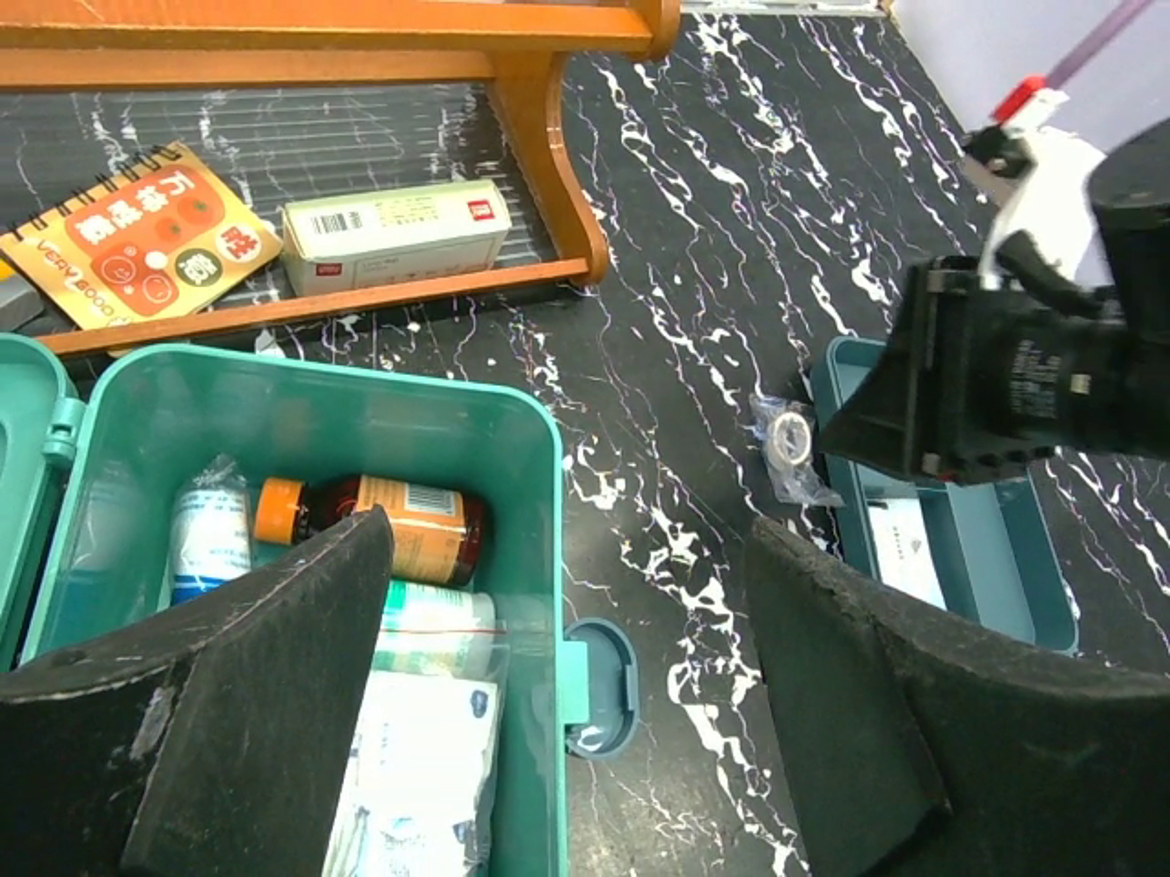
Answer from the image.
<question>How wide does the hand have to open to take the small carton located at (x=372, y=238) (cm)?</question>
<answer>approximately 4.5 centimetres</answer>
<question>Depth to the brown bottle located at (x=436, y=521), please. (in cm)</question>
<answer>approximately 31.5 centimetres</answer>
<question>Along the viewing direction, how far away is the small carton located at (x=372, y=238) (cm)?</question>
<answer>approximately 35.8 centimetres</answer>
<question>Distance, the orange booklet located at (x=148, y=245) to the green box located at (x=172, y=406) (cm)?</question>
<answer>approximately 14.7 centimetres</answer>
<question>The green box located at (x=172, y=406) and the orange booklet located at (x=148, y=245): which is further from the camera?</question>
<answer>the orange booklet</answer>
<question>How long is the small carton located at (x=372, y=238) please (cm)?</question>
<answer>approximately 11.6 centimetres</answer>
